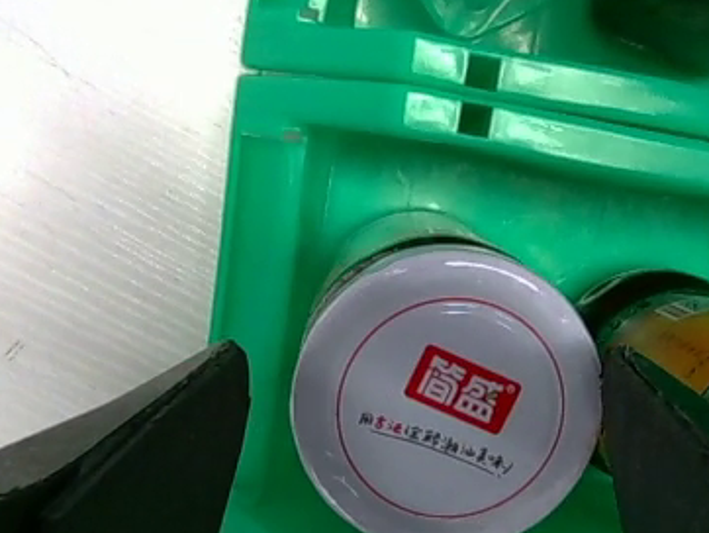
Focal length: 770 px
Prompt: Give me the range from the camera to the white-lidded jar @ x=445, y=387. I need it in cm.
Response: About 14.7 cm.

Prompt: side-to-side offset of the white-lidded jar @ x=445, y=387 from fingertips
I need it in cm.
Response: 0.4 cm right.

